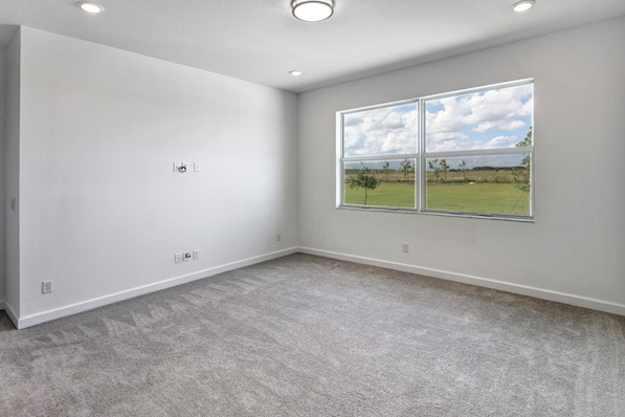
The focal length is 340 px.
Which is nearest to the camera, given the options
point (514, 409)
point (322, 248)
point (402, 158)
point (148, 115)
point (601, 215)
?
point (514, 409)

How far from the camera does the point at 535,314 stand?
3.05 m

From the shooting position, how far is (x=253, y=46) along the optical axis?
11.6ft

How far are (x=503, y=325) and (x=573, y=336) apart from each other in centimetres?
48

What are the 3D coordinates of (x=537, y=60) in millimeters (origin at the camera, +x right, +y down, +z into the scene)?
(2253, -1482, 3359)

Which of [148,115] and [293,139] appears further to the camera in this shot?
[293,139]

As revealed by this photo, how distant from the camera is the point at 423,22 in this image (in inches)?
118

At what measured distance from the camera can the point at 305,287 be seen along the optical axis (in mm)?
3933

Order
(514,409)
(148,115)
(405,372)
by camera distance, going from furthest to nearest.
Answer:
(148,115) > (405,372) > (514,409)

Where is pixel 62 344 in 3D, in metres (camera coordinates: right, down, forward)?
(-1.92, 1.04, 2.67)

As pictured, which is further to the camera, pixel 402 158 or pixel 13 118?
pixel 402 158

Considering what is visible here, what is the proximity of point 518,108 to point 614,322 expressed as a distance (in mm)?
2218

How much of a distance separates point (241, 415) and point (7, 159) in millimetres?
3325

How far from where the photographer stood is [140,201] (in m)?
3.78

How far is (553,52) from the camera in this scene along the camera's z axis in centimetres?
327

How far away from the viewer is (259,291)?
12.5ft

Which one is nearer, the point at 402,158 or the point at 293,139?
the point at 402,158

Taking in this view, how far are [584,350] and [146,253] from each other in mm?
4096

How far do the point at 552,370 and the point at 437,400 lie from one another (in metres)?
0.89

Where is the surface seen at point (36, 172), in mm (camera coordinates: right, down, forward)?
(-2433, -319, 3066)

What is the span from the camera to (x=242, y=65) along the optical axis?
13.6 feet

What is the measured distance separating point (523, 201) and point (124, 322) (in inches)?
163

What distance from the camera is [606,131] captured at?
3014 millimetres
